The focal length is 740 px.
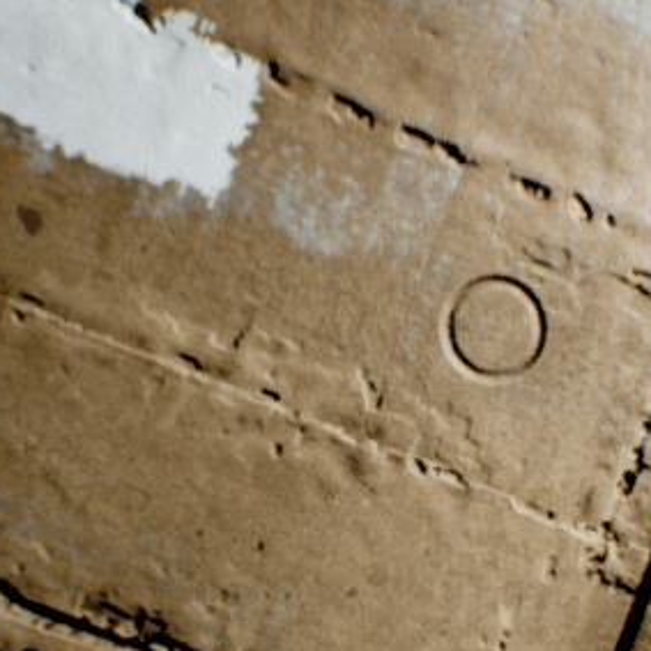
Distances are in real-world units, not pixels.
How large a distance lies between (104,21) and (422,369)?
1.66 ft

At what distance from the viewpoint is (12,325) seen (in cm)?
84

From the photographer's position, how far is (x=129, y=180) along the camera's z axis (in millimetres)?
869

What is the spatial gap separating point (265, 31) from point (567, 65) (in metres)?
0.34

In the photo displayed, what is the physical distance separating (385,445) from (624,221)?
0.38 m

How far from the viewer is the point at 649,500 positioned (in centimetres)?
82

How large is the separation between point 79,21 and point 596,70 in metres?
0.58

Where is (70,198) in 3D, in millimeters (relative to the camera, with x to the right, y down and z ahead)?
(-273, -125, 864)

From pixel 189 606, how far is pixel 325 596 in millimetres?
151

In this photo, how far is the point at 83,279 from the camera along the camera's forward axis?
0.85 m

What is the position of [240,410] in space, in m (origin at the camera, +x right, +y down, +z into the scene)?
(-0.09, 0.10, 0.83)

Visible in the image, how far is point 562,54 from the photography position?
907 mm

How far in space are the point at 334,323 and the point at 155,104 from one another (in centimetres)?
30

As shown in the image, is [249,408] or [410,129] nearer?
[249,408]

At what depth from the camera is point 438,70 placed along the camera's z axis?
900mm

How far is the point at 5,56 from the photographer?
0.89 metres

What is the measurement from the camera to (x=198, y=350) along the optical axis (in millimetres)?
837

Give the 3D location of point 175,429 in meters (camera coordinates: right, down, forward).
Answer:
(-0.16, 0.12, 0.82)

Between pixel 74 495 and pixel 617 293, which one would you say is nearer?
pixel 74 495

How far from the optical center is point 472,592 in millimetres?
793

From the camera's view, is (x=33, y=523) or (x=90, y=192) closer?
(x=33, y=523)
